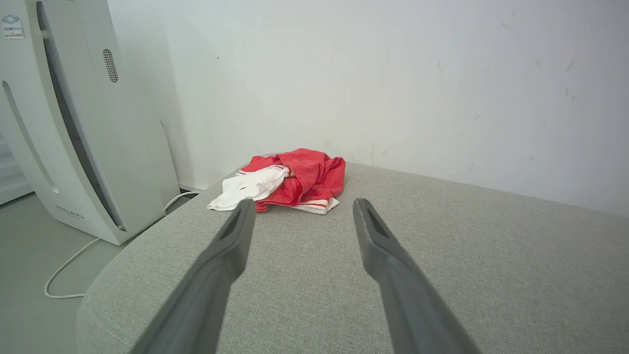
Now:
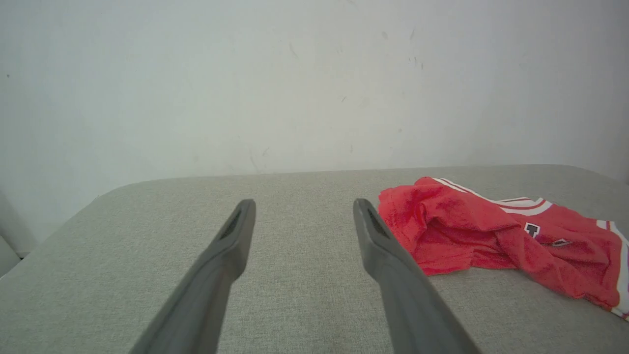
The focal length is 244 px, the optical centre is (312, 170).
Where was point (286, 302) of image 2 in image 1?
[415, 257]
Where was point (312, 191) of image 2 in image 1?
[434, 191]
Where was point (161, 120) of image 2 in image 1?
[310, 108]
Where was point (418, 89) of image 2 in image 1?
[564, 122]
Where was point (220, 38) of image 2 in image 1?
[377, 50]
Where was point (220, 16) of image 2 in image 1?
[382, 32]
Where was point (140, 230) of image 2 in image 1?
hidden
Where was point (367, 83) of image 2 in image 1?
[506, 107]
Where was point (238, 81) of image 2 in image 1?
[381, 87]
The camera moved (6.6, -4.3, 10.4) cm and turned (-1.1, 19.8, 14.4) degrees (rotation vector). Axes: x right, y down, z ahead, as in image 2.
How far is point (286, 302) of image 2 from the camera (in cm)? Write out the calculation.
Match in image 1: (415, 257)
Lens distortion: small
Corrected for the turn = (415, 257) rotated by (1.1, -19.8, -14.4) degrees = (341, 229)
Disparity in y = 229 − 302 = -73 px
Pixels from centre = 229 − 170 = 59 px
Depth = (focal length × move down − pixels from centre × move ahead) ÷ disparity = (244 × (-4.3) − 59 × 10.4) ÷ (-73) = (-1049.2 − 613.6) ÷ (-73) = -1662.8 ÷ (-73) = 22.8 cm
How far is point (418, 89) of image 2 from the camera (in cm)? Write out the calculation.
Match in image 1: (564, 122)
Lens distortion: too large to triangulate
Estimated depth ≈ 59.2 cm
